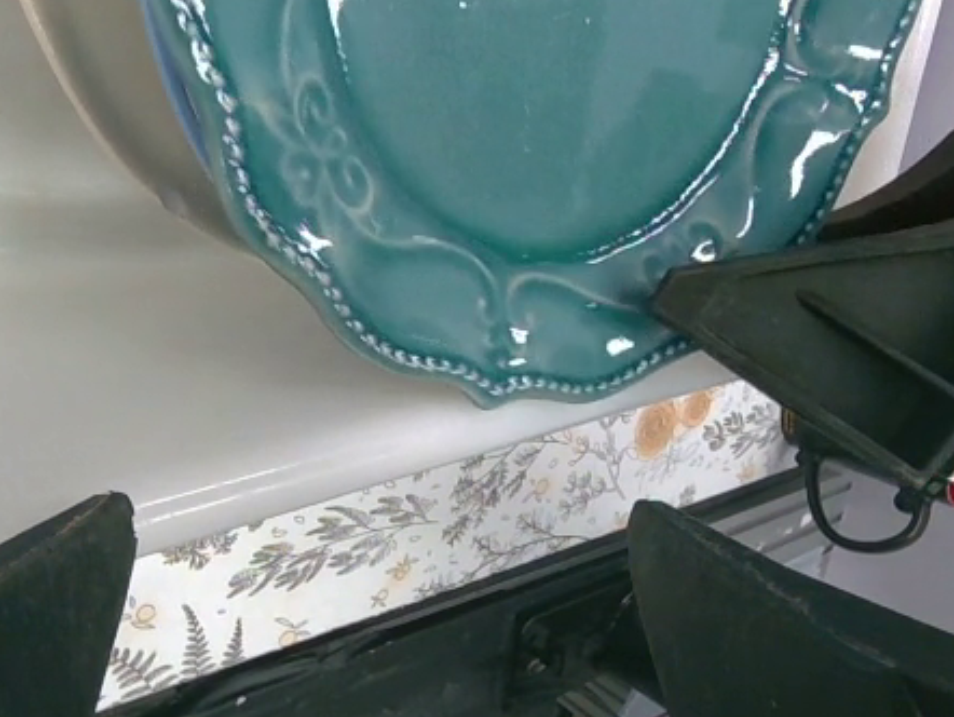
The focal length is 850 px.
distance gripper fingertips→the teal scalloped plate located at (486, 106)? 10 centimeters
